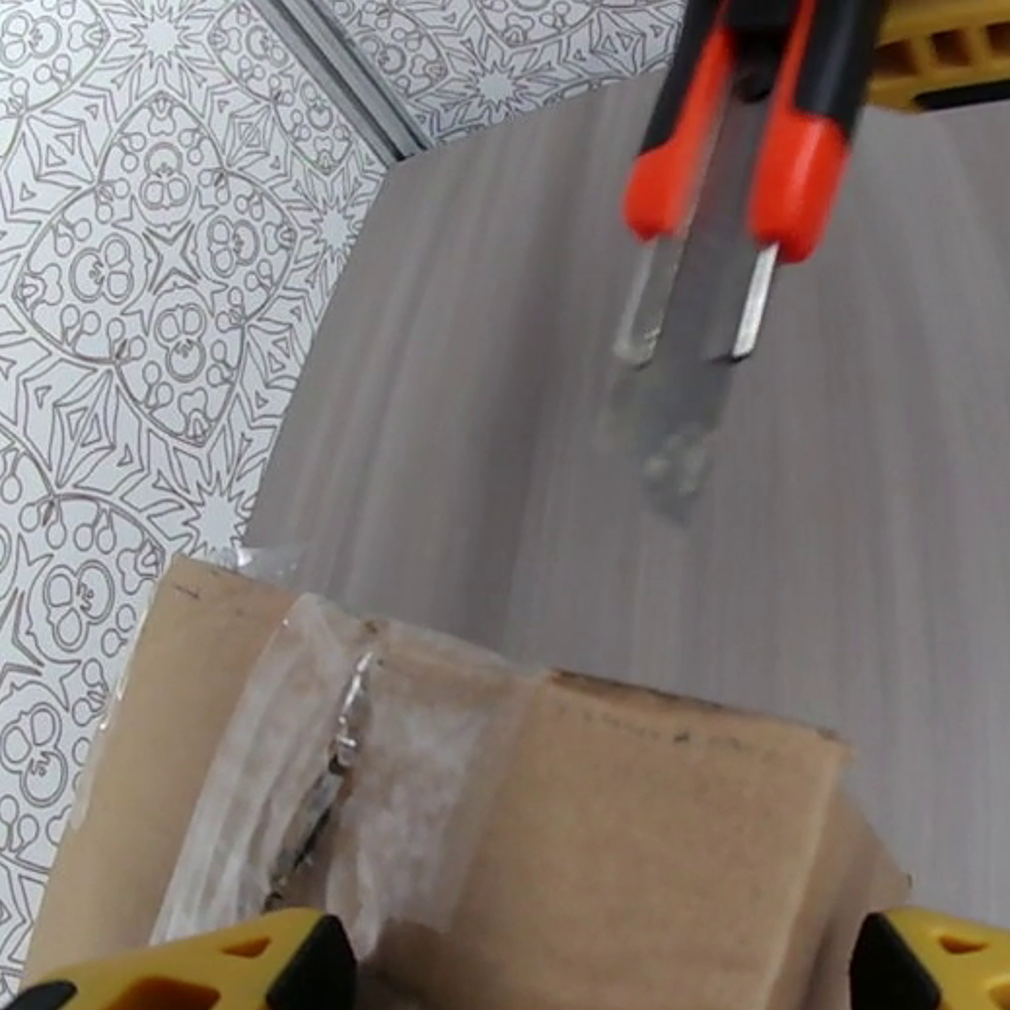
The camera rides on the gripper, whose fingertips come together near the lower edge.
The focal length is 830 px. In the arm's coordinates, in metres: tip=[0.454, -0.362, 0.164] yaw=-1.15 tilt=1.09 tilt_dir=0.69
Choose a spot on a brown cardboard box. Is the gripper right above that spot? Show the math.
Brown cardboard box: at (625, 999)
Where the gripper would land: (613, 965)
Offset right in the image ~ 0.005 m
Offset up in the image ~ -0.004 m
Image right, in the arm's axes = (cos(yaw), sin(yaw)) = (cos(-1.15), sin(-1.15)) = (0.408, -0.913)
Image up, in the arm's axes = (-sin(yaw), cos(yaw)) = (0.913, 0.408)
Move = offset right * image right + offset up * image up = 0.005 * (0.408, -0.913) + (-0.004) * (0.913, 0.408) = (-0.002, -0.006) m
Goal = tip + move = (0.454, -0.362) + (-0.002, -0.006) = (0.452, -0.368) m
Distance to move = sqrt((-0.002)**2 + (-0.006)**2) = 0.006 m
Lined up (within 0.02 m)? 0.006 < 0.02, so yes
